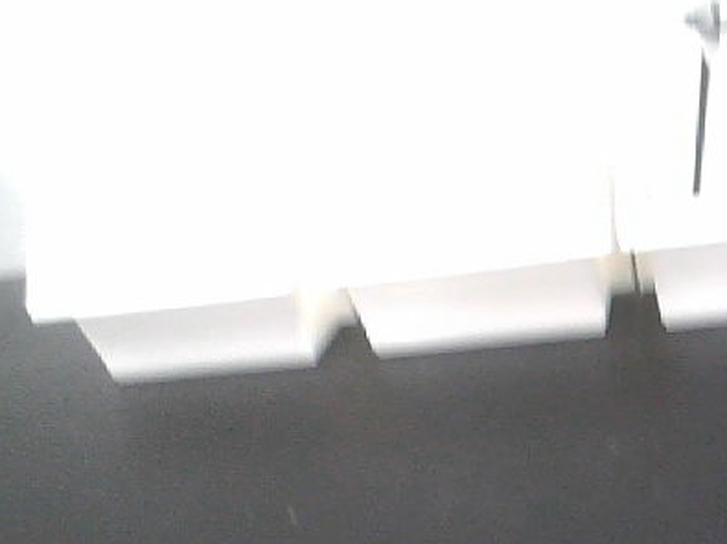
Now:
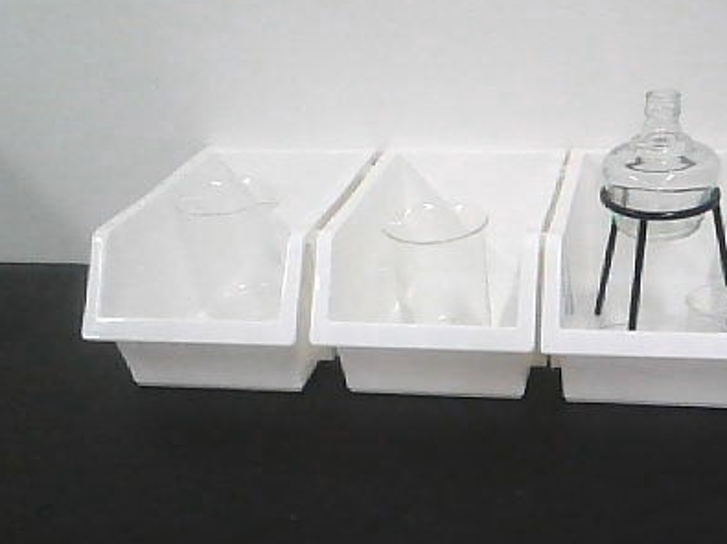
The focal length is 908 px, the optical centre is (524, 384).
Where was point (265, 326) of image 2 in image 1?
[251, 272]
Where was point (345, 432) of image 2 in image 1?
[368, 402]
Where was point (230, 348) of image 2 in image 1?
[215, 312]
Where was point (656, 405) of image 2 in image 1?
out of view
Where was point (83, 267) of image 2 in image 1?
hidden
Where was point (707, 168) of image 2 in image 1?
out of view
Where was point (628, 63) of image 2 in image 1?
out of view
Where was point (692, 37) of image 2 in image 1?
out of view
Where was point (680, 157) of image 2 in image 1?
out of view
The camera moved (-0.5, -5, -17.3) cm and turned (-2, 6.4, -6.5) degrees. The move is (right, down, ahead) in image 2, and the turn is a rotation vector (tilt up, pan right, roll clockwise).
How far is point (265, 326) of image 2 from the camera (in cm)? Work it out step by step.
Match in image 1: (251, 272)
Lens distortion: small
With the camera's turn undone = (251, 272) rotated by (2, -6.4, 6.5) degrees = (152, 197)
Disparity in y = 197 − 326 = -129 px
Pixels from centre = 197 − 384 = -187 px
Depth = (focal length × move down − pixels from centre × move ahead) ÷ disparity = (908 × (-5) − (-187) × (-17.3)) ÷ (-129) = (-4540 − 3235.1) ÷ (-129) = -7775.1 ÷ (-129) = 60.3 cm
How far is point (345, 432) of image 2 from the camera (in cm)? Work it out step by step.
Match in image 1: (368, 402)
Lens distortion: small
With the camera's turn undone = (368, 402) rotated by (2, -6.4, 6.5) degrees = (262, 346)
Disparity in y = 346 − 432 = -86 px
Pixels from centre = 346 − 384 = -38 px
Depth = (focal length × move down − pixels from centre × move ahead) ÷ disparity = (908 × (-5) − (-38) × (-17.3)) ÷ (-86) = (-4540 − 657.4) ÷ (-86) = -5197.4 ÷ (-86) = 60.4 cm
